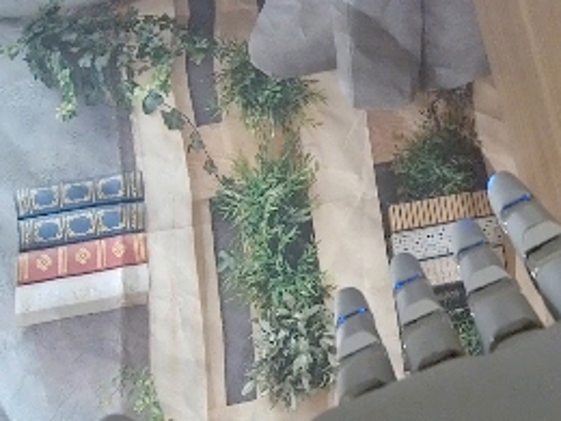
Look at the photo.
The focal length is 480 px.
What's the camera's distance to the surface at 158,370 in m? Answer: approximately 0.541 m
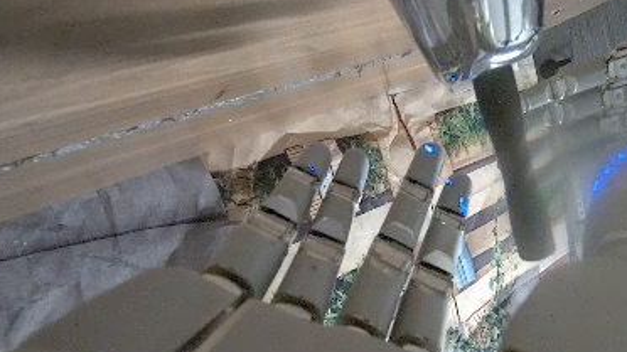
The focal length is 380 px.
What's the camera's distance to the surface at 12,0 in m? Answer: approximately 0.108 m
